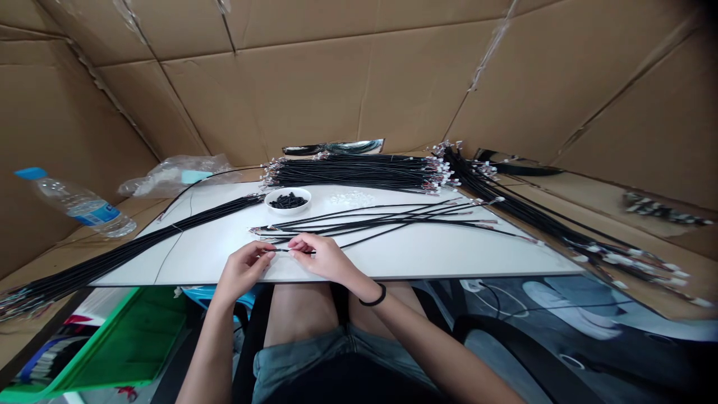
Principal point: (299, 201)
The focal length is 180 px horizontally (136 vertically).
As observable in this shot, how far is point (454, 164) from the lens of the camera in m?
0.523

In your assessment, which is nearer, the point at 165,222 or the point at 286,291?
the point at 286,291

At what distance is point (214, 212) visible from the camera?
449mm

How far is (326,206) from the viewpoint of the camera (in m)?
0.463

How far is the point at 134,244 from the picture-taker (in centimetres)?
38.0

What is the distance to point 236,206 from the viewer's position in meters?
0.479

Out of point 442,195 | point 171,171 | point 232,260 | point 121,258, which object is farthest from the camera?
point 171,171

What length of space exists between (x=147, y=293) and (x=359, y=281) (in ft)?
2.813

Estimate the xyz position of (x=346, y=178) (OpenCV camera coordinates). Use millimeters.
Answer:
(147, -94, 552)

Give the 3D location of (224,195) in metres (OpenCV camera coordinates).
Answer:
(-0.239, -0.026, 0.569)

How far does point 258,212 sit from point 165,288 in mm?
660

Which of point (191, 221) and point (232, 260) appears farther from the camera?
point (191, 221)

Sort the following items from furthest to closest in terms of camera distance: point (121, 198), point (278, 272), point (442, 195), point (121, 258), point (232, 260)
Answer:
1. point (121, 198)
2. point (442, 195)
3. point (121, 258)
4. point (278, 272)
5. point (232, 260)

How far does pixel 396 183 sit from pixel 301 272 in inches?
16.21

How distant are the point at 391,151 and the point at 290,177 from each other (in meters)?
0.465

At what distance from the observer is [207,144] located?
68.3cm

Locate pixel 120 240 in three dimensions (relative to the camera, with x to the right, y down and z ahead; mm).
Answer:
(-420, 122, 417)

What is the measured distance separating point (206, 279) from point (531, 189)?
79.2 cm

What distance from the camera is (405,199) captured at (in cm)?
45.2

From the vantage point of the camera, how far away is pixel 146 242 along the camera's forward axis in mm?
392

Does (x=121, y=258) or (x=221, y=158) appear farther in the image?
(x=221, y=158)

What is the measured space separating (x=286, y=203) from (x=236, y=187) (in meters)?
0.227

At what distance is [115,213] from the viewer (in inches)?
16.11
